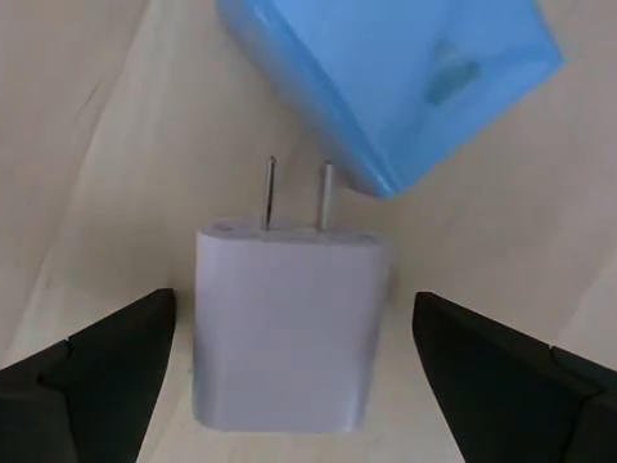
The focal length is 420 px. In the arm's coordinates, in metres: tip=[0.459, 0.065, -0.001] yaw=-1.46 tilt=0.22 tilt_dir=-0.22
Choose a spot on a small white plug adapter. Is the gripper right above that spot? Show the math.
Small white plug adapter: at (287, 327)
Where the gripper would land: (291, 308)
Error right in the image ≈ -0.004 m
Error up in the image ≈ 0.001 m
Image right, in the arm's axes = (cos(yaw), sin(yaw)) = (cos(-1.46), sin(-1.46)) = (0.111, -0.994)
Image up, in the arm's axes = (-sin(yaw), cos(yaw)) = (0.994, 0.111)
Move = error right · image right + error up · image up = -0.004 · (0.111, -0.994) + 0.001 · (0.994, 0.111) = (0.001, 0.004) m
Target = tip + move = (0.459, 0.065) + (0.001, 0.004) = (0.460, 0.069) m
Length of the move = √(0.001² + 0.004²) = 0.004 m
Lined up (within 0.02 m)? 0.004 < 0.02, so yes
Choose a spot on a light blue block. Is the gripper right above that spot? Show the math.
Light blue block: at (391, 77)
Where the gripper would land: (291, 308)
Error right in the image ≈ 0.014 m
Error up in the image ≈ 0.052 m
Image right, in the arm's axes = (cos(yaw), sin(yaw)) = (cos(-1.46), sin(-1.46)) = (0.111, -0.994)
Image up, in the arm's axes = (-sin(yaw), cos(yaw)) = (0.994, 0.111)
Move = error right · image right + error up · image up = 0.014 · (0.111, -0.994) + 0.052 · (0.994, 0.111) = (0.053, -0.008) m
Target = tip + move = (0.459, 0.065) + (0.053, -0.008) = (0.512, 0.057) m
Length of the move = √(0.053² + (-0.008)²) = 0.054 m
Lined up (within 0.02 m)? 0.054 ≥ 0.02, so no
